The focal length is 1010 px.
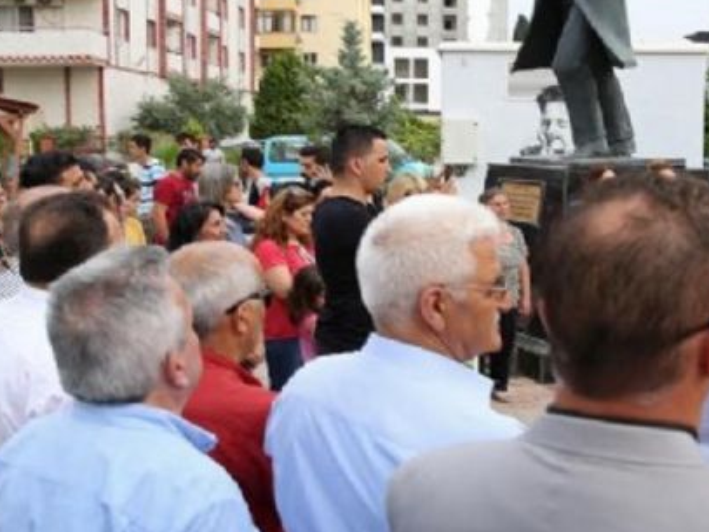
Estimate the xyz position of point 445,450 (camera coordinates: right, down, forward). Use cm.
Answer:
(13, 26, 143)

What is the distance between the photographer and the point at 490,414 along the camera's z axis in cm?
185

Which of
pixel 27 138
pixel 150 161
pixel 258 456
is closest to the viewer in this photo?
pixel 258 456

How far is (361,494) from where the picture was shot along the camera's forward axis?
6.26ft

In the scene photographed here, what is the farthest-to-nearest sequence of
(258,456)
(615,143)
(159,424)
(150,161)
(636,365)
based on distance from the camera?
(150,161), (615,143), (258,456), (159,424), (636,365)

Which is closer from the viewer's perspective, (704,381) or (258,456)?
(704,381)

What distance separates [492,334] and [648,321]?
83cm

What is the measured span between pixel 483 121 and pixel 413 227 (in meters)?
14.9

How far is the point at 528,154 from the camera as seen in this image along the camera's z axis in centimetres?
761

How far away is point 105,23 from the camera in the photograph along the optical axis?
32.7 m

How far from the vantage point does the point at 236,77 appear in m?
47.2

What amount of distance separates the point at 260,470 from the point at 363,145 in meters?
2.25

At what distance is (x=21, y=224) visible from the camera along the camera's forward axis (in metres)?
2.89

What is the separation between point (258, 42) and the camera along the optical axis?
58689 mm

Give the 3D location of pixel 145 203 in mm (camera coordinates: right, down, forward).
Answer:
(-2156, -649, 10376)

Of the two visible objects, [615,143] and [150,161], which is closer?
[615,143]

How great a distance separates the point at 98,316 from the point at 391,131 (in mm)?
32485

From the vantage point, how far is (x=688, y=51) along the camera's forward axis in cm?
1680

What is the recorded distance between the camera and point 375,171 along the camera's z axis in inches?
173

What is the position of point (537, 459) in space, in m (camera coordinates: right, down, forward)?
(0.23, 0.24, 1.27)

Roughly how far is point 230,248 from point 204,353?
263 millimetres

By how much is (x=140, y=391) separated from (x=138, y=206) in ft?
23.2
